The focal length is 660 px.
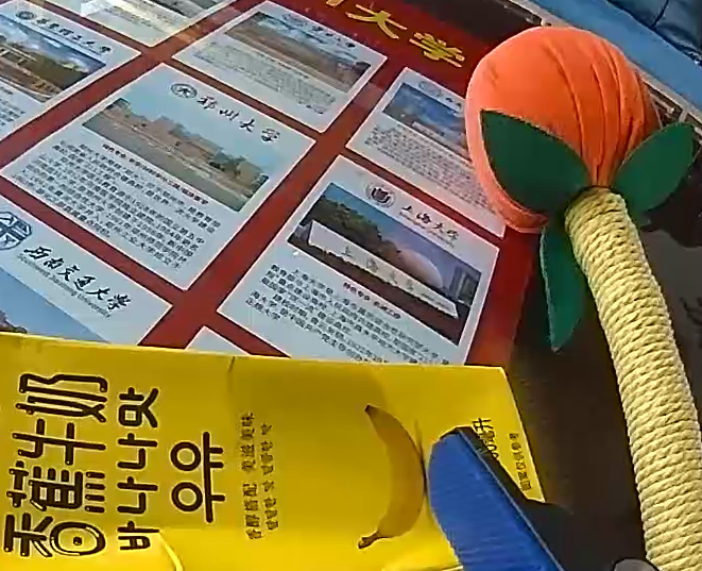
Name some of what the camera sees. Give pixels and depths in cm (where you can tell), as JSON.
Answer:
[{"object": "yellow rope stick", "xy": [570, 152]}, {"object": "yellow banana milk carton", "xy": [167, 492], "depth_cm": 9.8}]

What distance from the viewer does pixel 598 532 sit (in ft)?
0.579

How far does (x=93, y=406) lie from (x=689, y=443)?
159mm

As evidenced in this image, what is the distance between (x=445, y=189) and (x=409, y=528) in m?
0.169

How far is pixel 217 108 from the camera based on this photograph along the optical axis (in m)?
0.239

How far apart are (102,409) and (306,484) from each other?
3.7 cm

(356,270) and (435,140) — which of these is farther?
(435,140)

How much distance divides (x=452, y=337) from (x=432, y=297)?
0.052 feet

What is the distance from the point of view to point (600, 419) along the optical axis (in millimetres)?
208

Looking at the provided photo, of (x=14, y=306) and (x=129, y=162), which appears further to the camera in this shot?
(x=129, y=162)

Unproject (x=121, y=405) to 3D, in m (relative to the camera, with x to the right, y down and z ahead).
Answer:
(-0.038, 0.021, 0.104)

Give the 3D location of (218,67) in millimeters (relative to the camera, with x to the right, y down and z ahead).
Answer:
(-53, -91, 259)

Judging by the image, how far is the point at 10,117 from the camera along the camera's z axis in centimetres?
19.3

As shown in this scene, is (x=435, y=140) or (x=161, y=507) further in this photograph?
(x=435, y=140)

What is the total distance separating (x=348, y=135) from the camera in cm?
25.9

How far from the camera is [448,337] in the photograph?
204 mm

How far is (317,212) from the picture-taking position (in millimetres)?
219

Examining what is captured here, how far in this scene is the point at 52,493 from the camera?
90 mm
